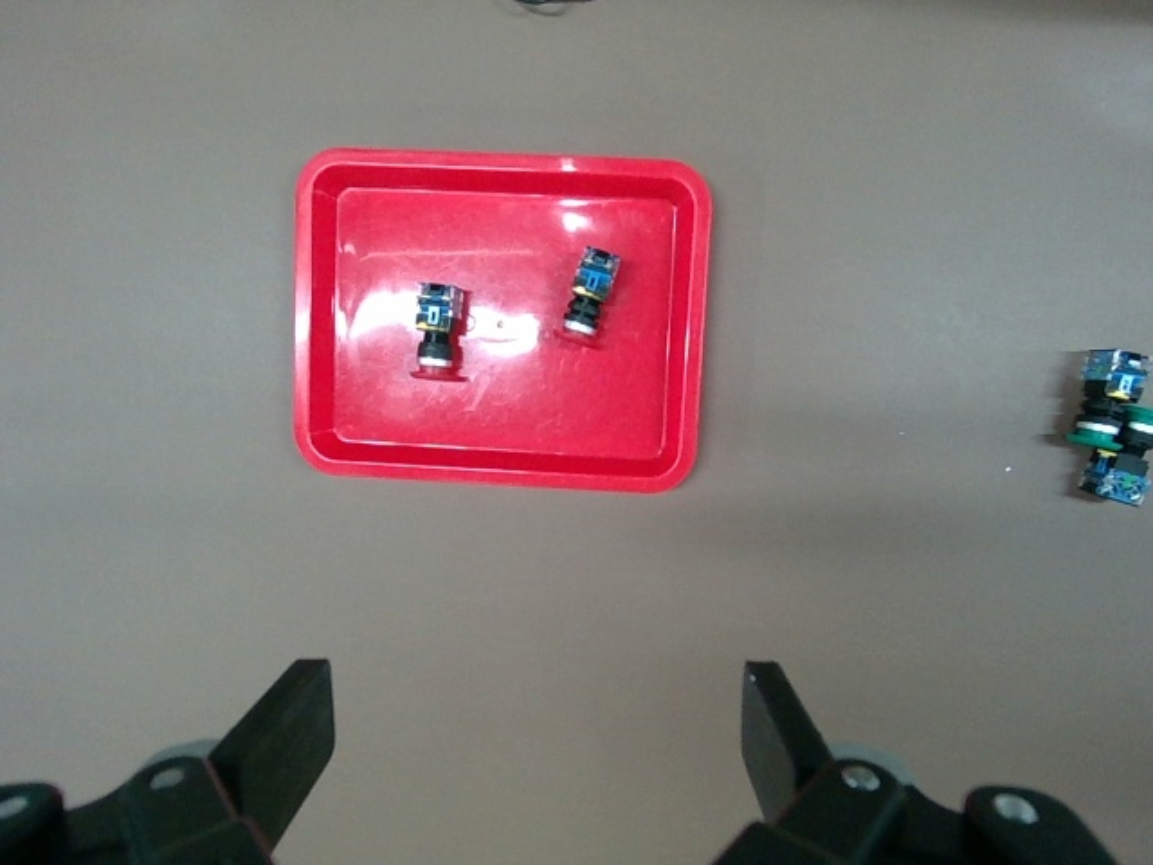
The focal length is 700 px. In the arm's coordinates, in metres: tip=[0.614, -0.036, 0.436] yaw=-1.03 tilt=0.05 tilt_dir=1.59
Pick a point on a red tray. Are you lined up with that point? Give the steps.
Red tray: pixel (546, 409)
Going straight down, the gripper lands at: (591, 483)
Error right in the picture ≈ -0.038 m
Error up in the picture ≈ 0.061 m
Picture right, in the arm's axes = (cos(yaw), sin(yaw)) = (cos(-1.03), sin(-1.03)) = (0.515, -0.857)
Picture up, in the arm's axes = (-sin(yaw), cos(yaw)) = (0.857, 0.515)
Move = error right × picture right + error up × picture up = -0.038 × (0.515, -0.857) + 0.061 × (0.857, 0.515) = (0.033, 0.064) m
Goal = tip + move = (0.614, -0.036) + (0.033, 0.064) = (0.647, 0.028) m
Length of the move = √(0.033² + 0.064²) = 0.072 m
Lined up (within 0.02 m)? 0.072 ≥ 0.02, so no
